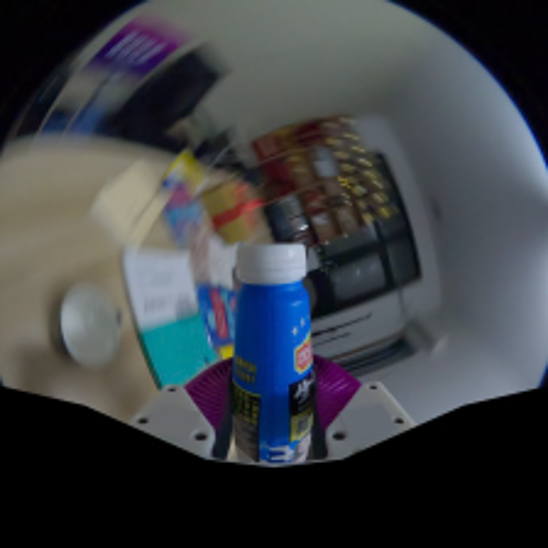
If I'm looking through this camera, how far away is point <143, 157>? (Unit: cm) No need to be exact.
I'd say 44 cm.
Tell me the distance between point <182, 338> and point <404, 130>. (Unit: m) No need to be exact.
Roughly 3.72 m in a straight line.
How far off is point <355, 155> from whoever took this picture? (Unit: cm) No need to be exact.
About 276 cm.
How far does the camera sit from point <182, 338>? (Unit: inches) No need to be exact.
15 in, roughly.
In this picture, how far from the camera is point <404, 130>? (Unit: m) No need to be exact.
Looks like 2.26 m.
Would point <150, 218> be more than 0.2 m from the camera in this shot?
Yep.
